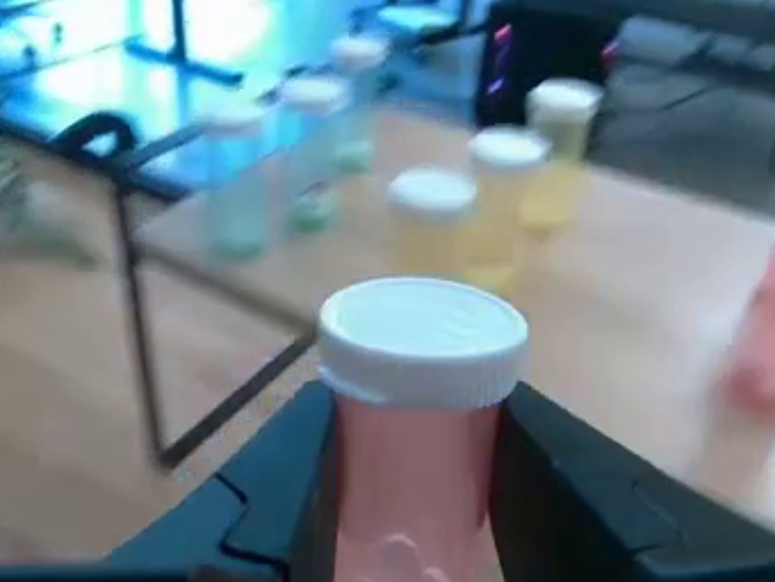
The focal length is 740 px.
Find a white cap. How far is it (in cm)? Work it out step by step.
Location: (425, 338)
Endpoints: (317, 342), (527, 342)
Apparent span = 527 − 317 = 210 px
True span ≈ 2.7 cm
Distance = focal length × true span / apparent span = 740 × 2.7 / 210 = 9.5 cm
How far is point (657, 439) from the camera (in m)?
0.235
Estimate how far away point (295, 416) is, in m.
0.091
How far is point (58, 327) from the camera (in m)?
0.500
